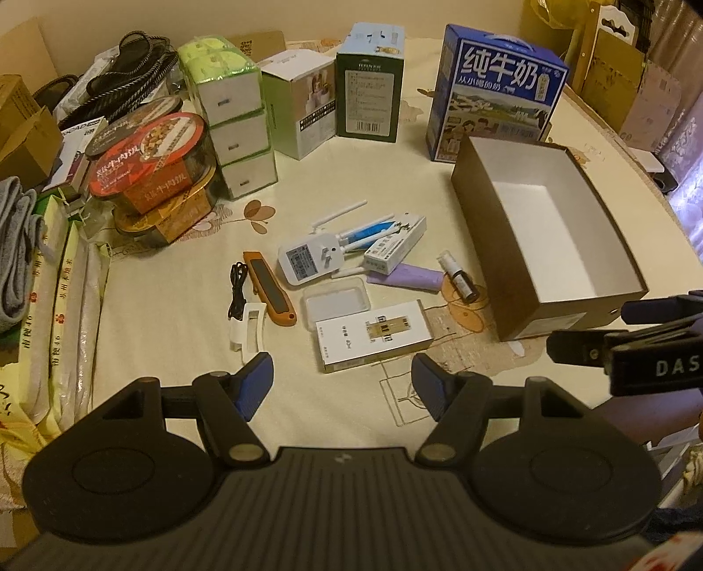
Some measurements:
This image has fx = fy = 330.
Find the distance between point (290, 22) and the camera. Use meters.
approx. 0.927 m

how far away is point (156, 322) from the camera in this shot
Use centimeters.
approx. 45.2 cm

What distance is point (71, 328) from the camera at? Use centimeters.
approx. 36.7 cm

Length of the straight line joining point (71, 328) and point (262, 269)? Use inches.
approx. 12.8 in

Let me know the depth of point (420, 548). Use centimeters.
approx. 3.6 cm

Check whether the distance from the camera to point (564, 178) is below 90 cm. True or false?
true

